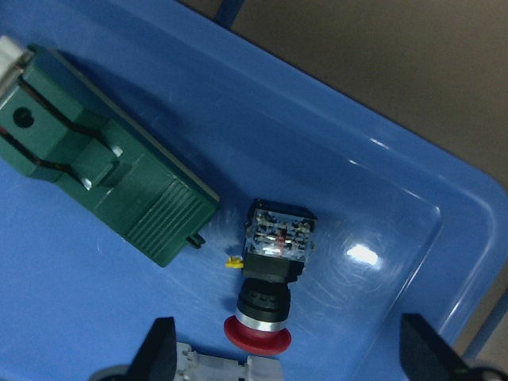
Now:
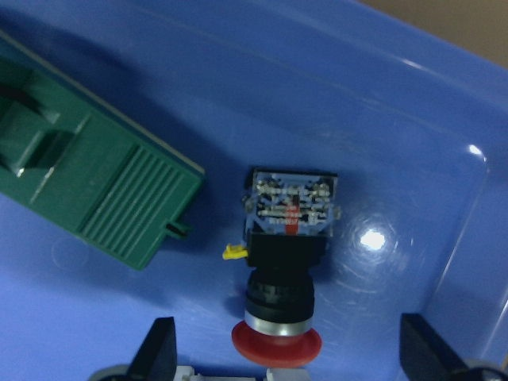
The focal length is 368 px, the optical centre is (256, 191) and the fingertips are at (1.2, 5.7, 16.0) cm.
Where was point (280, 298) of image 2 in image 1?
[263, 303]
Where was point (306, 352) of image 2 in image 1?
[279, 345]
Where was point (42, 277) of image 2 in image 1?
[87, 259]
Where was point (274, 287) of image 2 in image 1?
[259, 294]
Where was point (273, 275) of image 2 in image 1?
[260, 284]
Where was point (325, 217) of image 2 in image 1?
[304, 248]
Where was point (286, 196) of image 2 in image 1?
[277, 229]
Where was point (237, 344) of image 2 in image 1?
[227, 332]
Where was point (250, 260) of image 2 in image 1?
[245, 271]
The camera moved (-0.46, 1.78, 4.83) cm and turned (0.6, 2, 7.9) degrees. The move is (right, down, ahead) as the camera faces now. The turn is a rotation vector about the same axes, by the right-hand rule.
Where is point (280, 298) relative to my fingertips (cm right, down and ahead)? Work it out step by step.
Same point in image 1: (263, 303)
Lens distortion: small
Corrected for the turn = (263, 303) rotated by (-0.6, -2, -7.9) degrees = (266, 306)
Disparity in x = 266 - 280 = -14 px
Pixels from centre = 266 - 256 = 10 px
Depth = (focal length · move right - pixels from centre · move ahead) / disparity = (368 · (-0.46) - 10 · 4.83) / (-14) = (-169.28 - 48.3) / (-14) = -217.58 / (-14) = 15.5 cm
Right of the camera = (x - centre x) · depth / focal length = (280 - 256) · 15.5 / 368 = 1.0 cm
Down from the camera = (y - centre y) · depth / focal length = (298 - 191) · 15.5 / 368 = 4.5 cm
From the fingertips = (right, down, depth) - fingertips = (1.0, 4.5, 15.5) - (1.2, 5.7, 16.0) = (-0.2, -1.2, -0.5) cm
Is that point where the fingertips would close? maybe
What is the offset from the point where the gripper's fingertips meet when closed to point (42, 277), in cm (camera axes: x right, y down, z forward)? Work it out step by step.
Same point in image 1: (87, 259)
Lens distortion: small
Corrected for the turn = (87, 259) rotated by (-0.6, -2, -7.9) degrees = (82, 288)
Disparity in x = 82 - 42 = 40 px
Pixels from centre = 82 - 256 = -174 px
Depth = (focal length · move right - pixels from centre · move ahead) / disparity = (368 · (-0.46) - (-174) · 4.83) / 40 = (-169.28 - (-840.42)) / 40 = 671.14 / 40 = 16.8 cm
Right of the camera = (x - centre x) · depth / focal length = (42 - 256) · 16.8 / 368 = -9.8 cm
Down from the camera = (y - centre y) · depth / focal length = (277 - 191) · 16.8 / 368 = 3.9 cm
From the fingertips = (right, down, depth) - fingertips = (-9.8, 3.9, 16.8) - (1.2, 5.7, 16.0) = (-11.0, -1.8, 0.8) cm
Is that point where the fingertips would close? no
